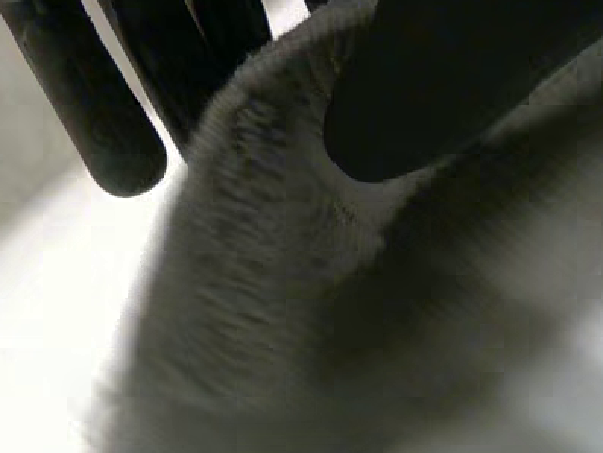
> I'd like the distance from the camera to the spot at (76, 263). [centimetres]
That's 36.8 cm.
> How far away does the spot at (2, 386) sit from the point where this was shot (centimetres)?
29.4 cm from the camera.
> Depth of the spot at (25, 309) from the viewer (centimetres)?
I'd estimate 35.8 cm.
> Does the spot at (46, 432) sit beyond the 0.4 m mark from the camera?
no
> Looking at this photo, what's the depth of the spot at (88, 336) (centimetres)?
Estimated at 28.5 cm.
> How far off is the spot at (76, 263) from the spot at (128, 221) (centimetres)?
I'd say 4.0 cm.
